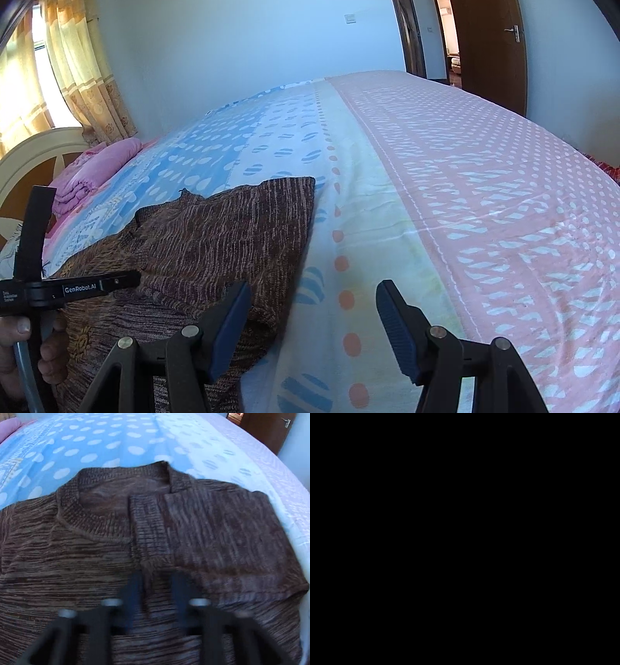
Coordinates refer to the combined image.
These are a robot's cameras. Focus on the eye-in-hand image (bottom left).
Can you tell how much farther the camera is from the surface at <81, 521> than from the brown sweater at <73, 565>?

Depth difference is 2.2cm.

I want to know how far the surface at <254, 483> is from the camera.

Estimated at 23.4cm.

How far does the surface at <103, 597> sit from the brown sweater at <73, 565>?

Looks like 4.1cm.

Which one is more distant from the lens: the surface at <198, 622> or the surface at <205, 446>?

The surface at <205, 446> lies farther out.

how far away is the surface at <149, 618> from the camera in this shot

10.3cm.

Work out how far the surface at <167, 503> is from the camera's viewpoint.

Estimated at 15.9cm.

